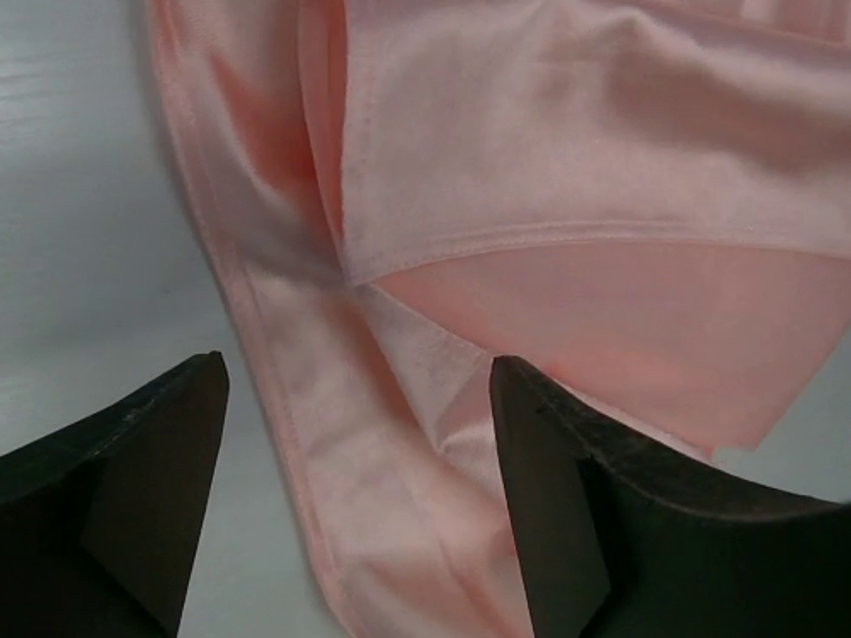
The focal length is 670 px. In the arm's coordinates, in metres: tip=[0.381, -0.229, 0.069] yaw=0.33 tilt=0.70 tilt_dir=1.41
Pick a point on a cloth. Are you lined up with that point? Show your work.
Cloth: at (588, 126)
Spot straight below the gripper: (298, 305)
Offset right in the picture ≈ 0.098 m
Offset up in the picture ≈ 0.049 m
Picture right, in the arm's axes = (cos(yaw), sin(yaw)) = (cos(0.33), sin(0.33)) = (0.946, 0.324)
Picture up, in the arm's axes = (-sin(yaw), cos(yaw)) = (-0.324, 0.946)
Move = offset right · picture right + offset up · picture up = 0.098 · (0.946, 0.324) + 0.049 · (-0.324, 0.946) = (0.077, 0.078) m
New position = tip + move = (0.381, -0.229) + (0.077, 0.078) = (0.458, -0.151) m
Length of the move = √(0.077² + 0.078²) = 0.110 m
Lined up (within 0.02 m)? 0.110 ≥ 0.02, so no
